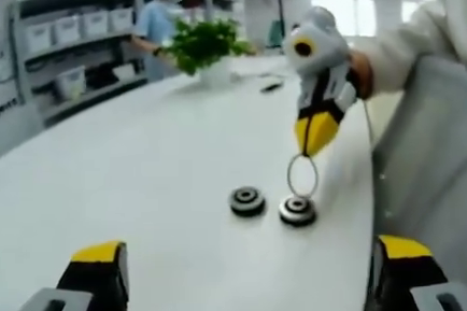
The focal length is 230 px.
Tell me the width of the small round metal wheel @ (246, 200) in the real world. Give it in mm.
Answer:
42 mm
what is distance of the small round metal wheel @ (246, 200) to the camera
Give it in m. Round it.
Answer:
0.26 m
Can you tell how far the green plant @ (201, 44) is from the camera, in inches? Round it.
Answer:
34 in
